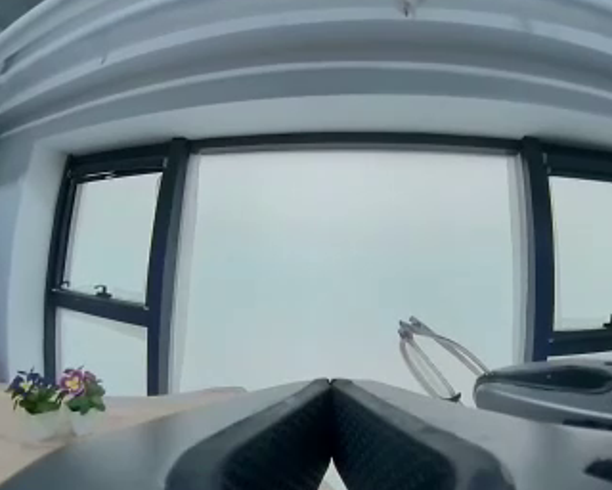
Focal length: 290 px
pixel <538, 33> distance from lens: 712 mm.
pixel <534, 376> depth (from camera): 156 mm.
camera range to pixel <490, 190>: 1109 mm.
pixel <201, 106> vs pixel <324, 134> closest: Pixel <201, 106>.
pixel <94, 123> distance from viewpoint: 1200 mm.
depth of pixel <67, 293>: 1438 mm.
